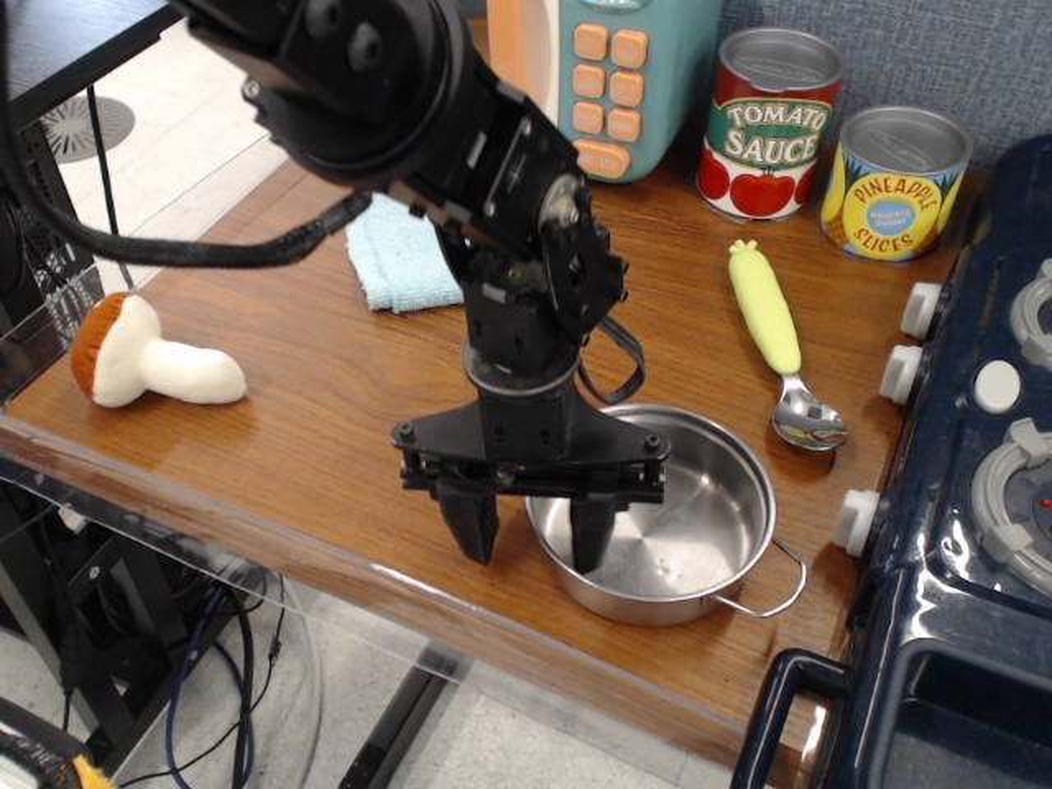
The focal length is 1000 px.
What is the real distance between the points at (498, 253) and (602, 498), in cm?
10.3
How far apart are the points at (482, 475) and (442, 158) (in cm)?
16.8
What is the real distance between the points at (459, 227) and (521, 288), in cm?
3.8
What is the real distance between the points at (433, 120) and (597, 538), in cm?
21.2
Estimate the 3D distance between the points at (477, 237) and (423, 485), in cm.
13.6
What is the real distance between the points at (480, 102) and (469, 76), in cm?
3.2
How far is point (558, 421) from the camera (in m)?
0.341
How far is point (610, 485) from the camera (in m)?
0.367
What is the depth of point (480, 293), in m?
0.308
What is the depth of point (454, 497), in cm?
37.3
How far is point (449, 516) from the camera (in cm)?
38.2
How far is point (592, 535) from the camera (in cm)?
38.0
